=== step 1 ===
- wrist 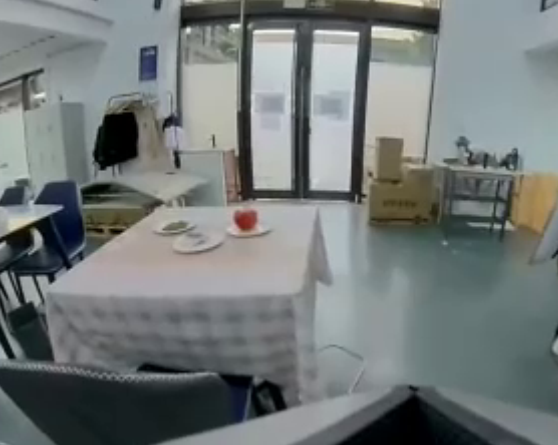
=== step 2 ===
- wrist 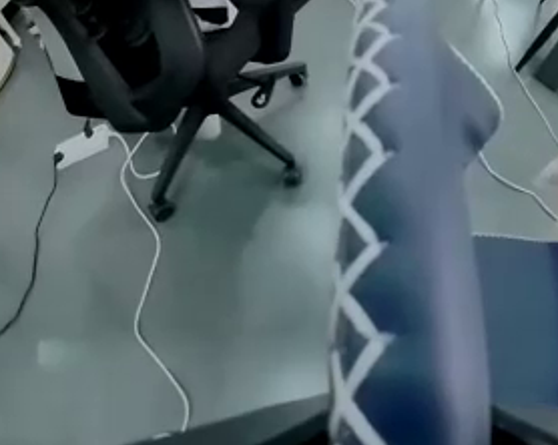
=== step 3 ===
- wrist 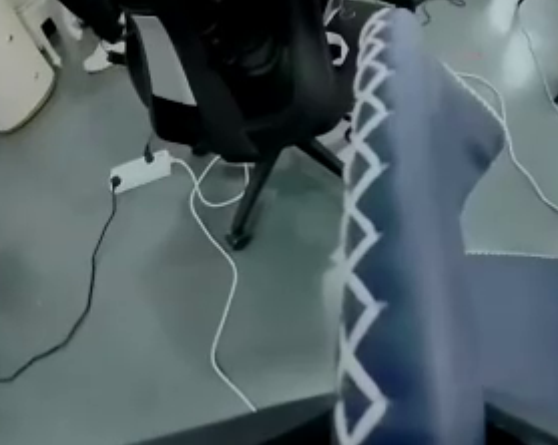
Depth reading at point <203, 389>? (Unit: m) 0.79
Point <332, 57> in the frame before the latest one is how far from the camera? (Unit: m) 1.12
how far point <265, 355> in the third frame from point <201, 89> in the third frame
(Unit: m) 0.64
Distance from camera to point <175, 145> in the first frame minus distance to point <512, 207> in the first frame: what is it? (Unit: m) 1.27
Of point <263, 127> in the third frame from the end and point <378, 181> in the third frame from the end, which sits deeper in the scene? point <263, 127> in the third frame from the end
